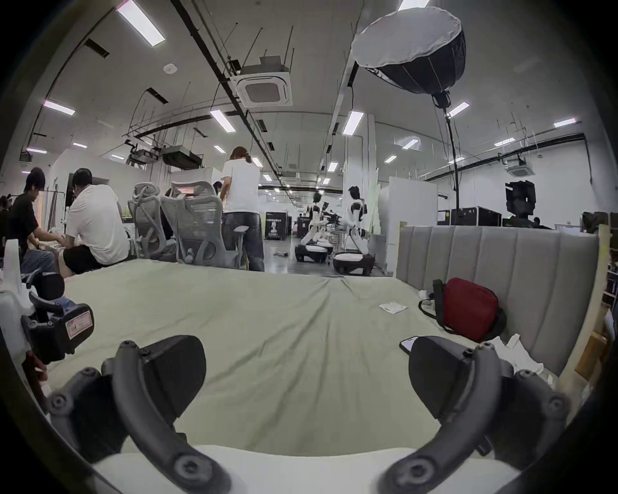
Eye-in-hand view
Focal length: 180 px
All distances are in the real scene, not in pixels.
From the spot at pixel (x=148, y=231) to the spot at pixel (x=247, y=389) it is 1.8 m.
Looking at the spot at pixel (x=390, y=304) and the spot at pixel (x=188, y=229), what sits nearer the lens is the spot at pixel (x=390, y=304).
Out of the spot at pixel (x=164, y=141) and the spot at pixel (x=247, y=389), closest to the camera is the spot at pixel (x=247, y=389).
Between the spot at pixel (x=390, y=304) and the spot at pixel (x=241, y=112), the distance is 4.9 m.
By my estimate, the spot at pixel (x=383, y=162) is 6.0 m from the camera.
